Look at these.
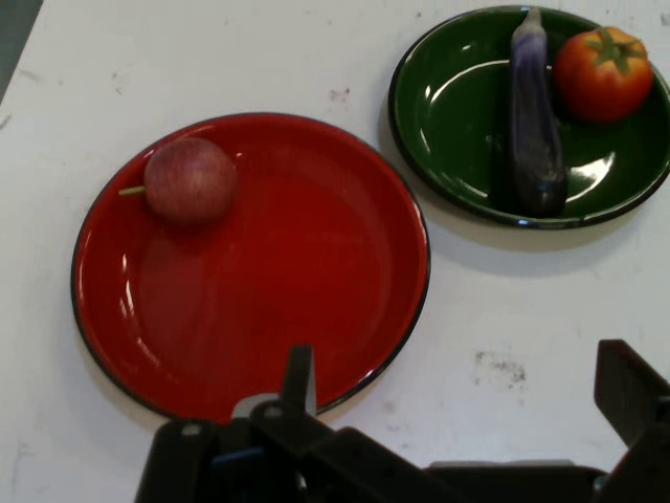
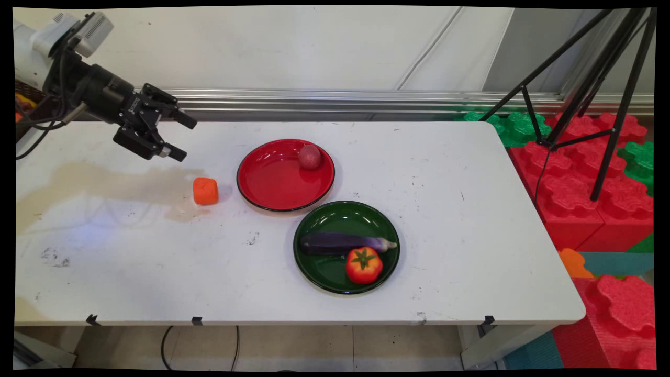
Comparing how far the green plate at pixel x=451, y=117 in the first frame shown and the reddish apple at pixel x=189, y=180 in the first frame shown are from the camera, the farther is the green plate.
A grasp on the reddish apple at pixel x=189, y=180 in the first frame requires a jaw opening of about 6.6 cm.
